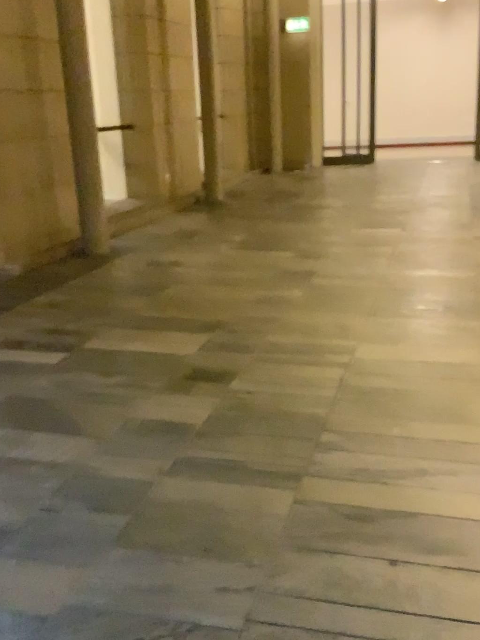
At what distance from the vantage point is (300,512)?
7.27 ft

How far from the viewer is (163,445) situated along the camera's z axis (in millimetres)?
2678

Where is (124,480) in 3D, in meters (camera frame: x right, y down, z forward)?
(-0.37, 0.52, 2.44)

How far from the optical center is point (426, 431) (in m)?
2.71

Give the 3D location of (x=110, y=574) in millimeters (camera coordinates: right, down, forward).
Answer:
(-334, 656, 1940)

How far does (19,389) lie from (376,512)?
171 centimetres

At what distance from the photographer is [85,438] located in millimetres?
2751

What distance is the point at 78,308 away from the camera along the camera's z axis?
433 cm

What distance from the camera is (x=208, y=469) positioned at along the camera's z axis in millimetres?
2493

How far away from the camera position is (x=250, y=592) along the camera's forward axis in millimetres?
1851

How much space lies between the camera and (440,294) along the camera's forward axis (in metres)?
4.44

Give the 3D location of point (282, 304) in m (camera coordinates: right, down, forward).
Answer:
(0.24, -0.09, 4.25)

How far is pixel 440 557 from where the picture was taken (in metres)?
1.97

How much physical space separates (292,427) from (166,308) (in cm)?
167
